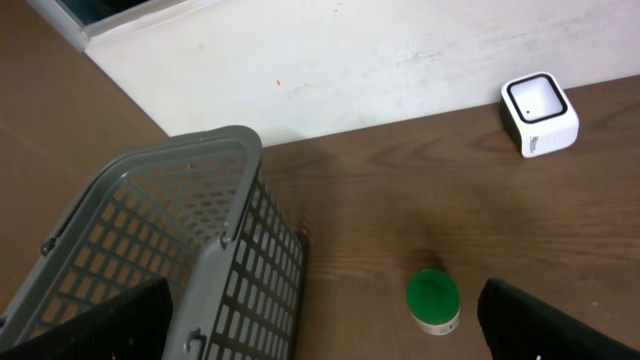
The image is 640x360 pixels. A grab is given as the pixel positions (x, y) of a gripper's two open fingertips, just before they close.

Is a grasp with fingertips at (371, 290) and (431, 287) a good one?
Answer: No

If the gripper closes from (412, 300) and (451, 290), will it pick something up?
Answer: No

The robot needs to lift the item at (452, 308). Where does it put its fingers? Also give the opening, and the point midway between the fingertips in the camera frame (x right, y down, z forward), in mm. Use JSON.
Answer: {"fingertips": [[402, 307], [466, 296]], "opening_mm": 85, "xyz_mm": [149, 163, 433]}

